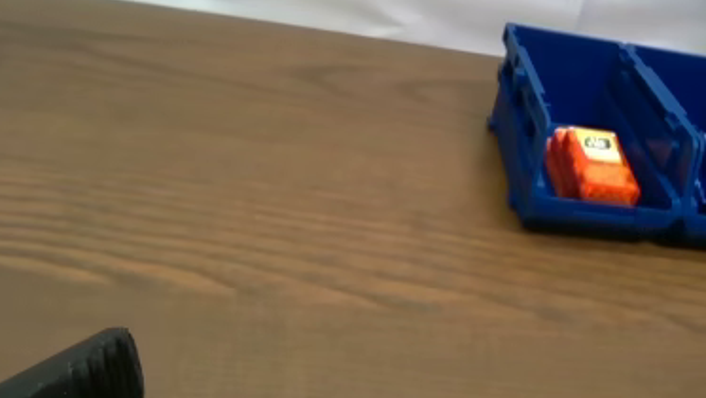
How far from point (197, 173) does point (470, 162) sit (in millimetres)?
191

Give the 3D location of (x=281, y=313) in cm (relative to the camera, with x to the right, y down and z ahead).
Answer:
(-3.5, 5.7, 32.1)

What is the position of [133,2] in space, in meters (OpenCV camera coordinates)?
(-0.207, -0.187, 0.596)

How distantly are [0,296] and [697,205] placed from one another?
0.398 m

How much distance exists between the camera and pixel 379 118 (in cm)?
48.6

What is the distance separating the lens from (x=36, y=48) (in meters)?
0.506

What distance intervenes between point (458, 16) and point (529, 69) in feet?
0.651

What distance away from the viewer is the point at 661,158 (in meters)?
0.376

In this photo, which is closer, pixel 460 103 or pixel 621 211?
pixel 621 211

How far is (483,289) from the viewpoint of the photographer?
0.349m

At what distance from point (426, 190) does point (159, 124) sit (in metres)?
0.191

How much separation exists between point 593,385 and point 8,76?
44.3 cm

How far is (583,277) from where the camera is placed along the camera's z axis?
36.4 centimetres

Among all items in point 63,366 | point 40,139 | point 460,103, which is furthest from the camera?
point 460,103

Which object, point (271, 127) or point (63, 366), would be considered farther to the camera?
point (271, 127)

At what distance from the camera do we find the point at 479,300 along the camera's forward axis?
342mm

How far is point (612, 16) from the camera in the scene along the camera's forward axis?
22.10 inches

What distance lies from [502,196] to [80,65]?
1.108ft

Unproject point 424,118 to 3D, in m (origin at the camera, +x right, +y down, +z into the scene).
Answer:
(0.060, -0.066, 0.495)

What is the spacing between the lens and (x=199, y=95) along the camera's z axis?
47.9 cm

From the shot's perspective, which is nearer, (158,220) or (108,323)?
(108,323)

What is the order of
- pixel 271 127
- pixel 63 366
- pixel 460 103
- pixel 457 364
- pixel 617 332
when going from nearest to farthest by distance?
pixel 63 366
pixel 457 364
pixel 617 332
pixel 271 127
pixel 460 103

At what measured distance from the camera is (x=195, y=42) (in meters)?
0.548
